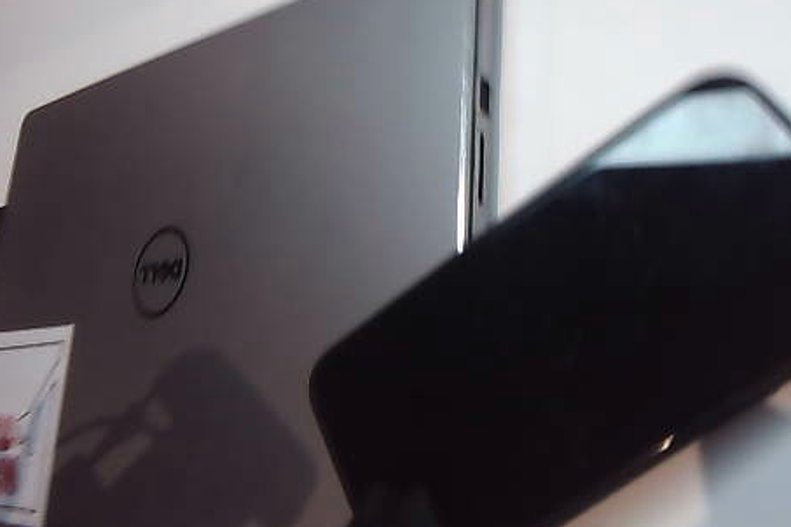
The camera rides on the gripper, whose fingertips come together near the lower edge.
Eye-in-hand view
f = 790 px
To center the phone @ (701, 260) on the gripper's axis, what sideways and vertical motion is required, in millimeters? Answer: 64 right, 35 down
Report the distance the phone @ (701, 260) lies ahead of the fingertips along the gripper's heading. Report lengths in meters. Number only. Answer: 0.106
